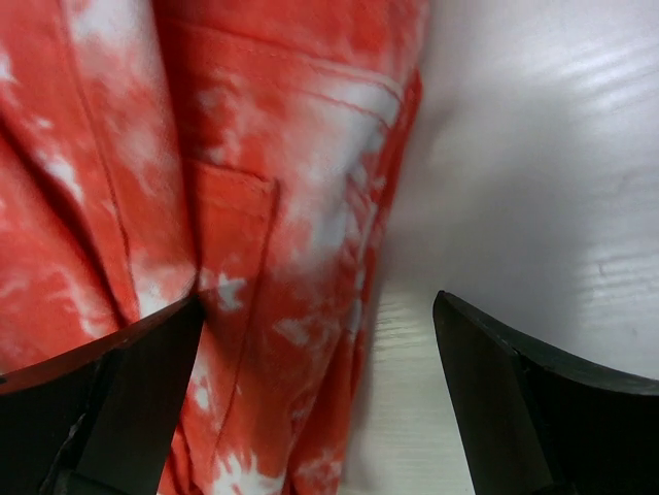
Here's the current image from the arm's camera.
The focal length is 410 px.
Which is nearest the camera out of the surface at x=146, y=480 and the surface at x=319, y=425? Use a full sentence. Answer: In this photo, of the surface at x=146, y=480 and the surface at x=319, y=425, the one closer to the camera is the surface at x=146, y=480.
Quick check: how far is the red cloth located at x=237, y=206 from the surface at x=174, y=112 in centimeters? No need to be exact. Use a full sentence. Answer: Going straight from the red cloth located at x=237, y=206 to the surface at x=174, y=112 covers 3 cm.
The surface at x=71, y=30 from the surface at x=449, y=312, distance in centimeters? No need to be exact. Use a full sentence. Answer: The estimated distance from the surface at x=449, y=312 to the surface at x=71, y=30 is 14 cm.
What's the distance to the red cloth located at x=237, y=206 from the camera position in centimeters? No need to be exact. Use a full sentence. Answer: From where the picture was taken, the red cloth located at x=237, y=206 is about 12 cm away.
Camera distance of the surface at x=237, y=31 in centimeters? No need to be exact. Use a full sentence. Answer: In camera coordinates, the surface at x=237, y=31 has a depth of 11 cm.
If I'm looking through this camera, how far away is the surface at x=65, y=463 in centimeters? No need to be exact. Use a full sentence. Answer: From the lens, the surface at x=65, y=463 is about 7 cm away.
